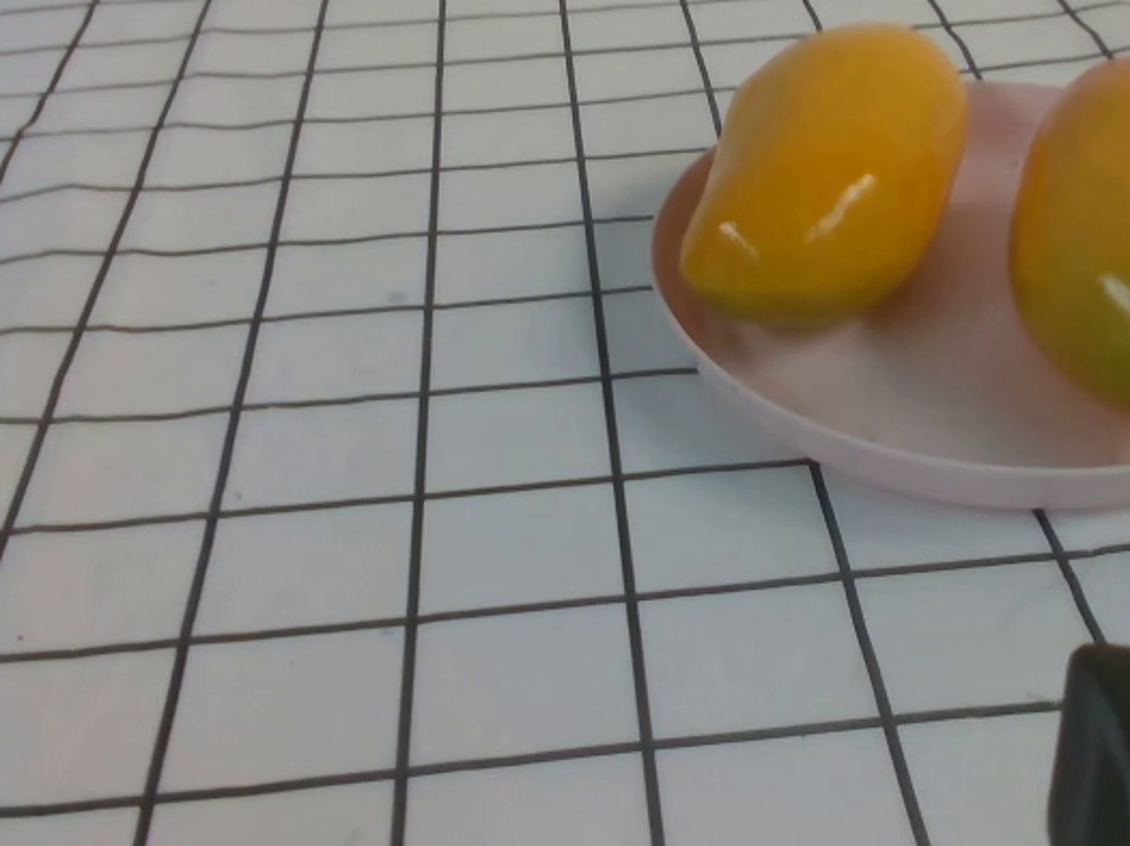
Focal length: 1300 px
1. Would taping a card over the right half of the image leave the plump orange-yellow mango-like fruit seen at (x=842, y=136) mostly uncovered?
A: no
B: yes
A
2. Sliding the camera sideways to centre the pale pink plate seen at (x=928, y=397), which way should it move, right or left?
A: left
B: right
B
